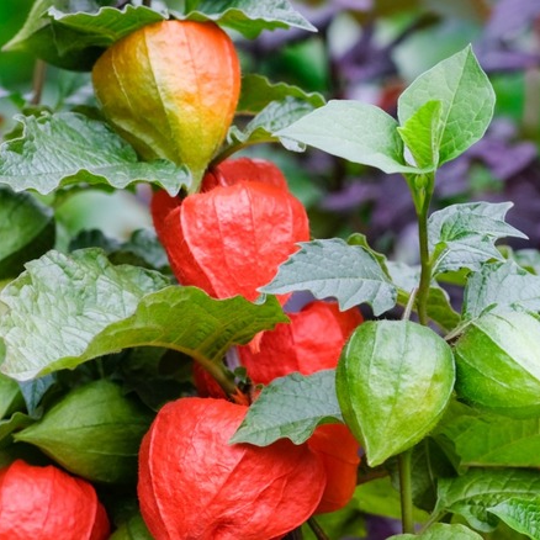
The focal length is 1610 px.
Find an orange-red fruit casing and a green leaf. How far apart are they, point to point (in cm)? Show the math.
Orange-red fruit casing: at (171, 90), depth ≈ 53.7 cm
Green leaf: at (116, 316), depth ≈ 51.5 cm
Gap across the image ≈ 7.6 cm
Depth gap = 53.7 − 51.5 = 2.2 cm
Distance = √(gap across the image² + depth gap²) = √(7.6² + 2.2²) = 7.9 cm
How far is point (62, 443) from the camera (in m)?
0.536
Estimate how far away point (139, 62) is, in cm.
53.9
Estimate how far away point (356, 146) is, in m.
0.481
